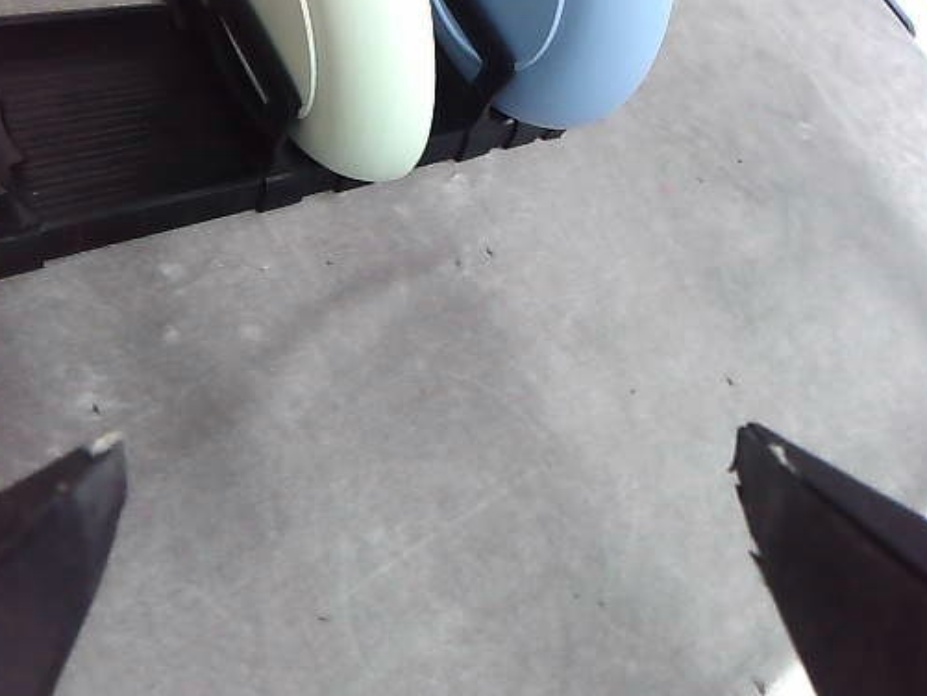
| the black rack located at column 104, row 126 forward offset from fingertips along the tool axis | 27.9 centimetres |
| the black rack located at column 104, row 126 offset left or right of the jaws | left: 15.2 centimetres |
